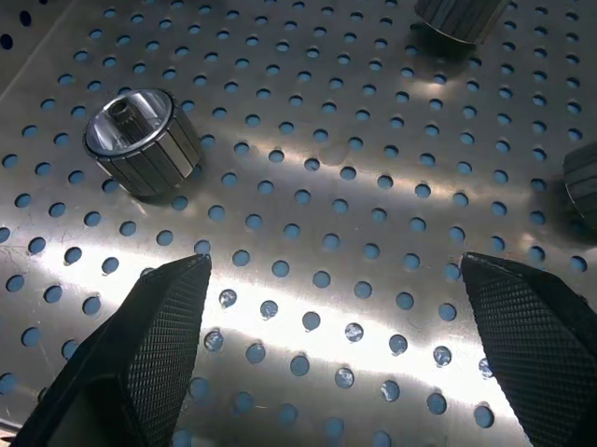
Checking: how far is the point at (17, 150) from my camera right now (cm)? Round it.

18

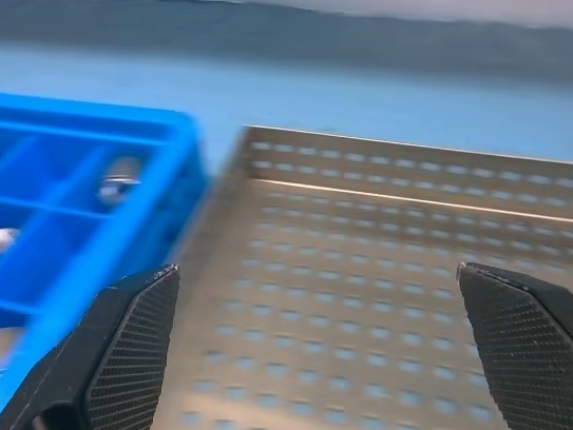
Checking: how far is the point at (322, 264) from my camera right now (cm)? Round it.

27

